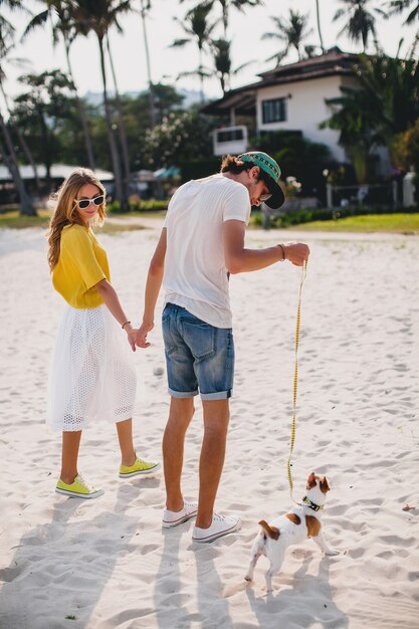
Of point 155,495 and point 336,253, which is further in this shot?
point 336,253

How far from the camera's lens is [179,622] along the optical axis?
258 centimetres

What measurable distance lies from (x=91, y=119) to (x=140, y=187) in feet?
69.2

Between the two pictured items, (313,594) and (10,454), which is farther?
(10,454)

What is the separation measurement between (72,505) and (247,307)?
5.45m

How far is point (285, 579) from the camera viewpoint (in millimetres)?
2867

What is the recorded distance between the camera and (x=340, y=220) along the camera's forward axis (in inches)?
886

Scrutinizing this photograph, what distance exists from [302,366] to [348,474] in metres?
2.32

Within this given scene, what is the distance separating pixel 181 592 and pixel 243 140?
36.3 metres

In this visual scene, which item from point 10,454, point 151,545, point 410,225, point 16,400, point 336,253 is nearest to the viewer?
point 151,545

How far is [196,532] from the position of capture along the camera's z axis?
10.5ft

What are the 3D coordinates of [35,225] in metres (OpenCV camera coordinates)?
(-7.79, -3.99, 29.06)

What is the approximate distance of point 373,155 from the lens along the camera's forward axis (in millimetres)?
30312

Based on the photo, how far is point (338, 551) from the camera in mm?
3051

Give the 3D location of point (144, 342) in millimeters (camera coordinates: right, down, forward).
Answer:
(-346, 146, 3430)

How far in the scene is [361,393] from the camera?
5.25 m

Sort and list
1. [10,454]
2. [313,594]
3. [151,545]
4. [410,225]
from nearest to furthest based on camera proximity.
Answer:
[313,594] → [151,545] → [10,454] → [410,225]

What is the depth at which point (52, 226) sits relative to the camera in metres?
3.72

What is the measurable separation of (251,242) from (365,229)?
399 cm

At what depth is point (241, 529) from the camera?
3.33 metres

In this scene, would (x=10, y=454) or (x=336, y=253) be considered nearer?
(x=10, y=454)

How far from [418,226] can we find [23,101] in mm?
45307

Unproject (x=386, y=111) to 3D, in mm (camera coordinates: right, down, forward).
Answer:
(7228, -8317, 26500)
